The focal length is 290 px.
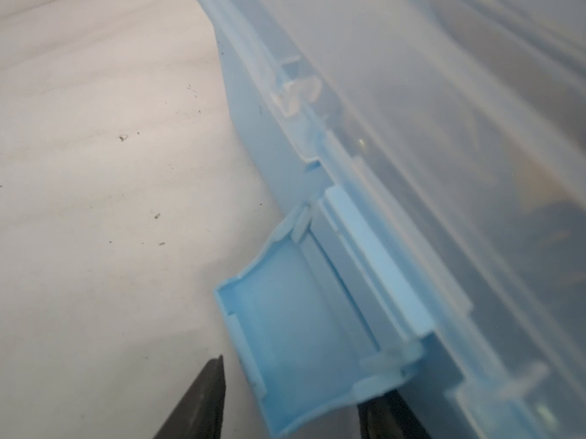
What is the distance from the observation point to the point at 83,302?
0.388ft

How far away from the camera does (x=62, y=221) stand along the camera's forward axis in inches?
5.19

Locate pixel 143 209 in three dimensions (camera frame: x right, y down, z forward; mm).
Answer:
(-70, -5, 137)

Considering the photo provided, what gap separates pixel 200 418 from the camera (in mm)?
71

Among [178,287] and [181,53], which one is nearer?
[178,287]

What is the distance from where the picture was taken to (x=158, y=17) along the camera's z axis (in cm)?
20.5

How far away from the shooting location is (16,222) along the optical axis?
5.13 inches

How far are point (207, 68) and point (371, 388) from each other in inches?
7.31

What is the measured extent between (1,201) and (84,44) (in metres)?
0.113

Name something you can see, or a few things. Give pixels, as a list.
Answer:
- blue latch (285, 317)

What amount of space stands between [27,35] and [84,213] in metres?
0.147

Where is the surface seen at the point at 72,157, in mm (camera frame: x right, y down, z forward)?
(-112, -29, 147)

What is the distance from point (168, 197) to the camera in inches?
5.53

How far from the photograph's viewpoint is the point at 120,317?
0.383 feet

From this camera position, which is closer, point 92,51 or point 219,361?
point 219,361

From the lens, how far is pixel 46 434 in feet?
0.327

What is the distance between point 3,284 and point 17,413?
0.047 metres

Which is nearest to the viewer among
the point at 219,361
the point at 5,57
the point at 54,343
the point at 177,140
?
the point at 219,361
